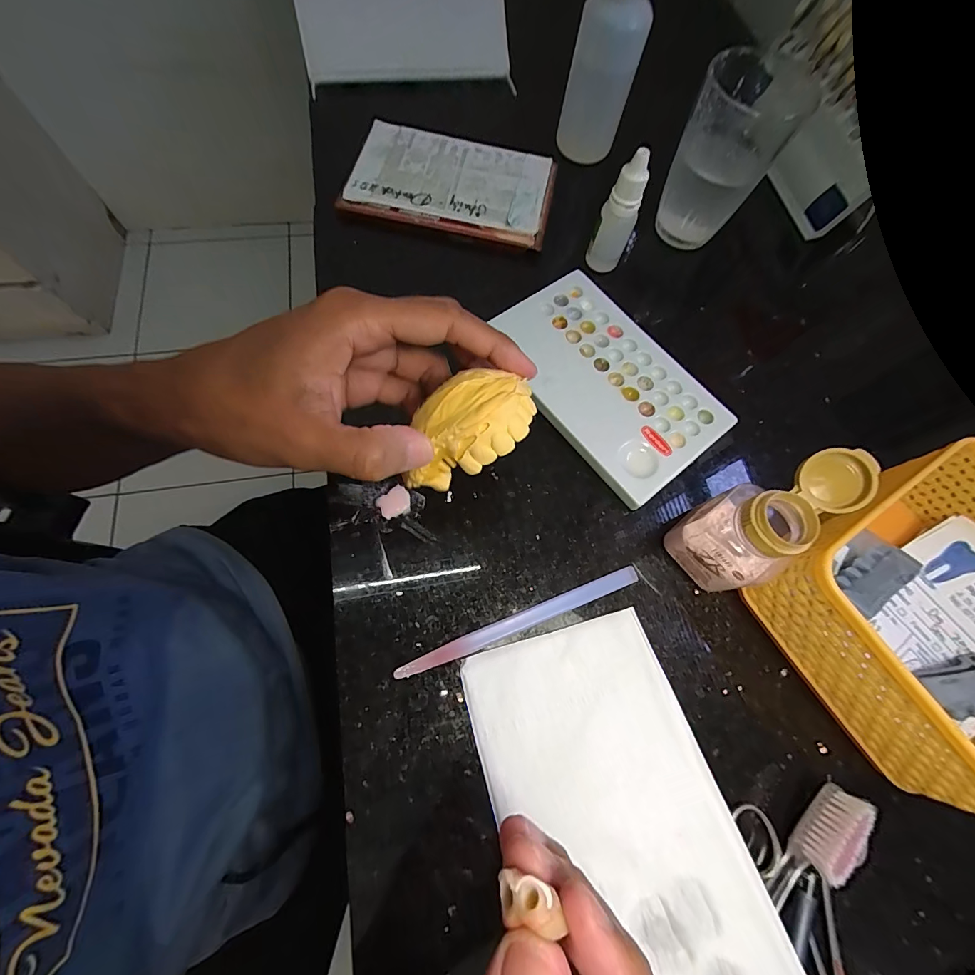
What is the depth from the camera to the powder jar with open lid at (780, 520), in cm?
20.9
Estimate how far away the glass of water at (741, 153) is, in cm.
28.3
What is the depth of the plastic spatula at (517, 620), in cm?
21.9
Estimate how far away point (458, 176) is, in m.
0.303
